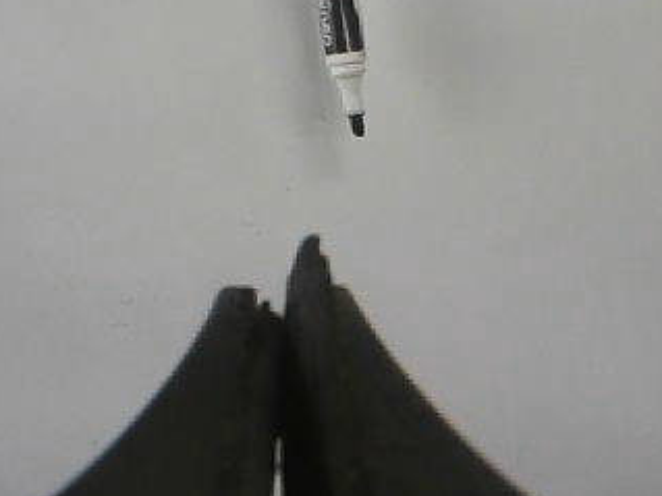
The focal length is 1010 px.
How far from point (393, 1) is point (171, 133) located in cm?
9.6

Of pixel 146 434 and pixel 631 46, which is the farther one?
pixel 631 46

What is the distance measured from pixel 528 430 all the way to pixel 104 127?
0.20 metres

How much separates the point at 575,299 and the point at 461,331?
0.148ft

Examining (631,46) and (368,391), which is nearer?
(368,391)

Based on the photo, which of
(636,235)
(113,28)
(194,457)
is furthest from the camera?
(636,235)

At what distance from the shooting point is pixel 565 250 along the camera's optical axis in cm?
39.5

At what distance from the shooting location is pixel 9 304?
383mm

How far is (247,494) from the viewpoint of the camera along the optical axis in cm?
8.1

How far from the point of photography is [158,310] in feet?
1.27

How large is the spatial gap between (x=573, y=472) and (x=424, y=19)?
184mm

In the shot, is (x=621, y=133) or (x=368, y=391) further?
(x=621, y=133)

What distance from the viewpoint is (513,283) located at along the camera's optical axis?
1.300 ft

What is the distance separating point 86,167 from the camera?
1.229ft

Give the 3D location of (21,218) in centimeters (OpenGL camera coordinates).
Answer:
(-11.5, 1.1, -37.7)

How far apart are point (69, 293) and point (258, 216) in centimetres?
7.7

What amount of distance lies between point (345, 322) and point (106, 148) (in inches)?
11.02

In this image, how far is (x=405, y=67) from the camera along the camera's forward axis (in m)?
0.38

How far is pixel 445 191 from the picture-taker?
1.270 ft

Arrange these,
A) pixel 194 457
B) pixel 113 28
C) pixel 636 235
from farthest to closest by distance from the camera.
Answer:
1. pixel 636 235
2. pixel 113 28
3. pixel 194 457

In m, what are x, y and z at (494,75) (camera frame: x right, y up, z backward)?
(0.061, 0.064, -0.379)

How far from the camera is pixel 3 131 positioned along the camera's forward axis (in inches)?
14.54

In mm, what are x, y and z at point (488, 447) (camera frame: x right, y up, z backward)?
(60, -76, -409)
